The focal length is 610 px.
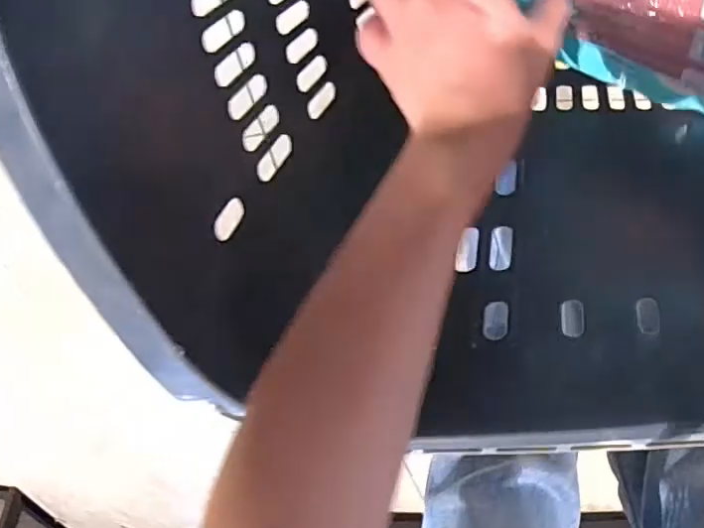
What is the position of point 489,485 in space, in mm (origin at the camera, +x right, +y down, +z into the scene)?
(86, 143, 369)

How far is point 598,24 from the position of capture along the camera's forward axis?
1.152ft

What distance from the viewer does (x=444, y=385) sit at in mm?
272

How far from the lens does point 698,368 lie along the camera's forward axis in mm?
235

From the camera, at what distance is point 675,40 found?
1.015ft

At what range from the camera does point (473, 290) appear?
30.2cm

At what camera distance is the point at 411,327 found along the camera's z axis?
0.695 feet

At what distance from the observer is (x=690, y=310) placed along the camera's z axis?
0.836 feet

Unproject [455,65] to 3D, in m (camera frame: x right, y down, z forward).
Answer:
(0.038, -0.084, 0.245)

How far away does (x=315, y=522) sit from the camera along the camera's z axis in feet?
0.547

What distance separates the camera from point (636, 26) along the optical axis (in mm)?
326
